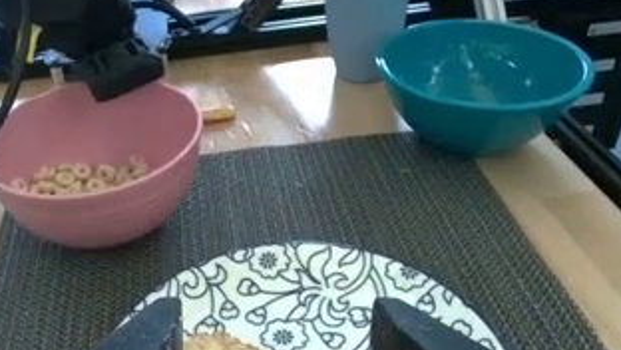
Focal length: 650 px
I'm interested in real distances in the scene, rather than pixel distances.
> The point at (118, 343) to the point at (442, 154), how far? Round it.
46 centimetres.
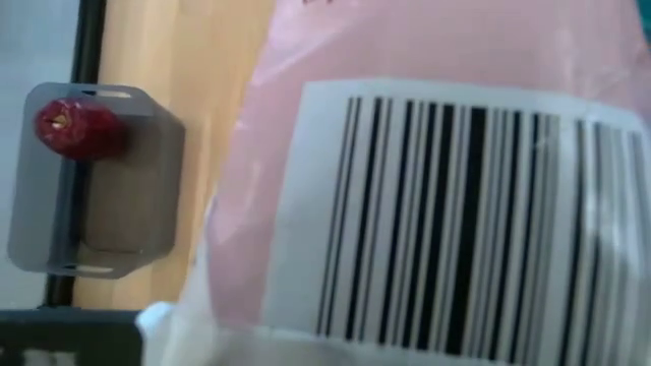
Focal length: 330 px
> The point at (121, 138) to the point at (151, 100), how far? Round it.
9 centimetres.
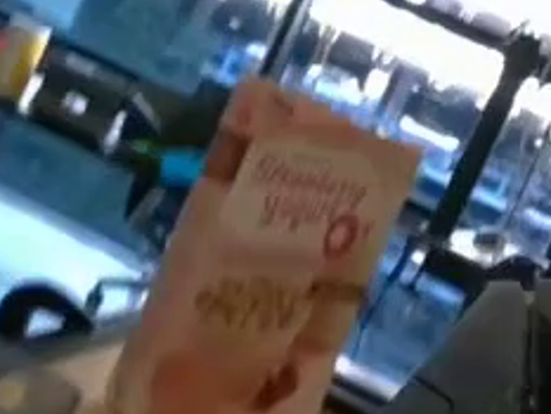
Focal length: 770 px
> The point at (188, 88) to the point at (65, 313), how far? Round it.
332 centimetres.
